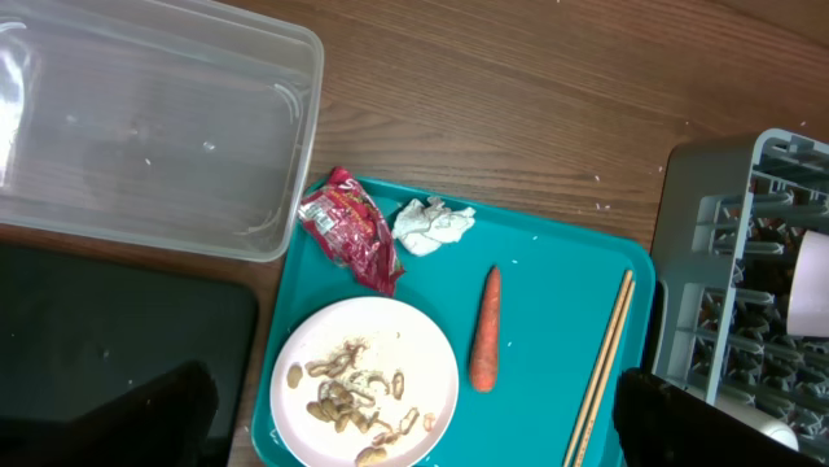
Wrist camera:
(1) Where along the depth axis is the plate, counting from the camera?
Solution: Around 17 inches.
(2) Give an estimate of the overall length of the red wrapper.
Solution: Roughly 5 inches.
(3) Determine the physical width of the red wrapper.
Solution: Something like 3 inches.
